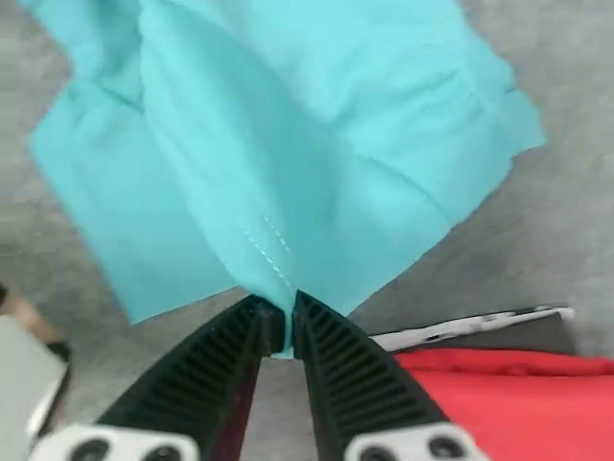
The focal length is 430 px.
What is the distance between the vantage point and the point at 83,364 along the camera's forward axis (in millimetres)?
256

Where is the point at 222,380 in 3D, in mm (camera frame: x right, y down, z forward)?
(-21, 33, 95)

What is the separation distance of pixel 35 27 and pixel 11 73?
24 mm

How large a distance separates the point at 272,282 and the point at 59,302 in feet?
0.540

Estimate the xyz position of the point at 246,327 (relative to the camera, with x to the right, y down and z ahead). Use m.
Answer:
(-0.019, 0.026, 0.115)

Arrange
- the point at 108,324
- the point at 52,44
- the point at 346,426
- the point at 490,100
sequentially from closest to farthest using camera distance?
the point at 346,426 < the point at 52,44 < the point at 490,100 < the point at 108,324

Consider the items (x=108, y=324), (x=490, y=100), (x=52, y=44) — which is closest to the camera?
(x=52, y=44)

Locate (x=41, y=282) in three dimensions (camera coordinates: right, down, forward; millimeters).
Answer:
(-150, 28, 237)

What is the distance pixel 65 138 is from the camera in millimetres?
215

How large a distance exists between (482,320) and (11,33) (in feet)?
1.009

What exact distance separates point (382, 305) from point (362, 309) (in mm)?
13

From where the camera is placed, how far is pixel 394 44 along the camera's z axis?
21.0 cm

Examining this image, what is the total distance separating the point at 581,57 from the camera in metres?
0.245

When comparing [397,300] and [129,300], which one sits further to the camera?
[397,300]

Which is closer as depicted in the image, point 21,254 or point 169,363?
point 169,363

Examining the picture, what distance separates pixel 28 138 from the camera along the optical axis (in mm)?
212

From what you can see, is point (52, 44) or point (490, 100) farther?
point (490, 100)

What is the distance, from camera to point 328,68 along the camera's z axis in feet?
0.688

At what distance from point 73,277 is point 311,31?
0.180 m

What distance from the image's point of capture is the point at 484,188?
9.22 inches

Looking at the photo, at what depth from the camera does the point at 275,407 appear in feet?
0.958

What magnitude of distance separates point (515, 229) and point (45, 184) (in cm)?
27.0

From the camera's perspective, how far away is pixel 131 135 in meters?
0.219
